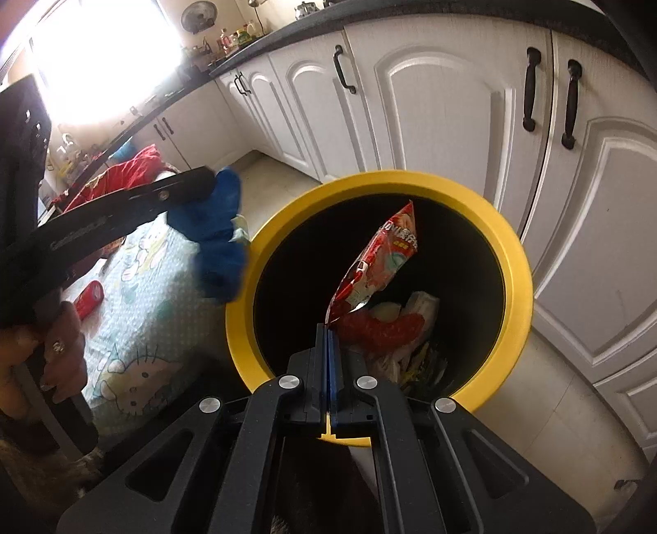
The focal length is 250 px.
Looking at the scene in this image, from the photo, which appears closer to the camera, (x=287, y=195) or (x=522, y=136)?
(x=522, y=136)

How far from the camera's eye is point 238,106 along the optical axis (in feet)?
3.73

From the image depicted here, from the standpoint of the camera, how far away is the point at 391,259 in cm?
14.3

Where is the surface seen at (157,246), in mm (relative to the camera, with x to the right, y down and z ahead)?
(-203, -28, 252)

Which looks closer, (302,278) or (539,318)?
(302,278)

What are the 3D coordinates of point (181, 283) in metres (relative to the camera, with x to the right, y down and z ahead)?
(-0.132, 0.012, 0.202)

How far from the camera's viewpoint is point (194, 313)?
0.671 ft

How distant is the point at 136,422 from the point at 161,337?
0.12 meters

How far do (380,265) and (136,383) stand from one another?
24.2cm

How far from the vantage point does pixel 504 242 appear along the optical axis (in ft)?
0.58

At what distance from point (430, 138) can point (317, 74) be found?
35.4 centimetres

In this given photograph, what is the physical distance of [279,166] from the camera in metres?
1.42

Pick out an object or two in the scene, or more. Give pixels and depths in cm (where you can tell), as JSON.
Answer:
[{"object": "cartoon-cat sheet", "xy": [136, 362], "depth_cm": 17.4}, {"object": "red snack wrapper", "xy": [378, 263], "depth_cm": 13.5}, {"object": "small red can", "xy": [88, 300]}]

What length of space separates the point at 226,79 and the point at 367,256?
56.83 inches

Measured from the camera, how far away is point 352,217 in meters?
0.30

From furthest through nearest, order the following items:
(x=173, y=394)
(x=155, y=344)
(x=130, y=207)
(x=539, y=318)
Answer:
(x=539, y=318), (x=173, y=394), (x=155, y=344), (x=130, y=207)

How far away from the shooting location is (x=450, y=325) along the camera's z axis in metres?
0.32

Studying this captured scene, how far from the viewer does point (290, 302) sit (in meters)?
0.30
